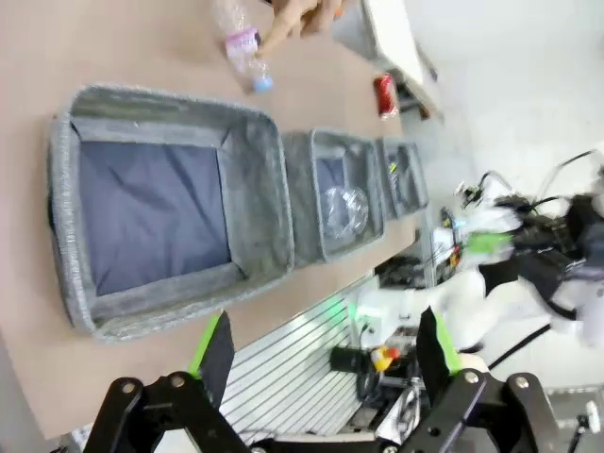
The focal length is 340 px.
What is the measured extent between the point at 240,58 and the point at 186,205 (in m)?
0.247

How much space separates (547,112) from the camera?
2.648m

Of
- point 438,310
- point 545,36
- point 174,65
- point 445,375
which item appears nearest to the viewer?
point 445,375

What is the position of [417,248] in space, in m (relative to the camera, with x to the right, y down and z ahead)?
(0.699, 0.098, 2.046)

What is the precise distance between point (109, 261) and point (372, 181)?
580mm

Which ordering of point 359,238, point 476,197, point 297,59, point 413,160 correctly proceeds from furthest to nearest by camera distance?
point 476,197
point 413,160
point 359,238
point 297,59

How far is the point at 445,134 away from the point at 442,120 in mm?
581

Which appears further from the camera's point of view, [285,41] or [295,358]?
[295,358]

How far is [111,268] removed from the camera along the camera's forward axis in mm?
325

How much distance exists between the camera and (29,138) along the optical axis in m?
0.251

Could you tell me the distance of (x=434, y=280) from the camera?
6.547 ft

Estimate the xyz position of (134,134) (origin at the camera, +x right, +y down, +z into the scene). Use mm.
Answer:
(-195, -112, 346)

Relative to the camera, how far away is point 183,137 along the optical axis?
0.408 metres

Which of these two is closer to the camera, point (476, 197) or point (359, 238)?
point (359, 238)

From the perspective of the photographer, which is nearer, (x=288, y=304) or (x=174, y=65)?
(x=174, y=65)

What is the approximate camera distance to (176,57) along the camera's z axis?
40.4 cm

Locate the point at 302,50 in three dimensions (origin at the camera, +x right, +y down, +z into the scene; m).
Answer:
(-0.005, -0.392, 0.665)

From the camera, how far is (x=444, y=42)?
9.212 ft

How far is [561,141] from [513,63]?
0.918 m

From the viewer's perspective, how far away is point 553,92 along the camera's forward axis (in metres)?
2.566

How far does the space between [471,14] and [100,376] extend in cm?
337.2

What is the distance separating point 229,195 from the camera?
1.553 feet

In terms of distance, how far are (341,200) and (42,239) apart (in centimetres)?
55.0
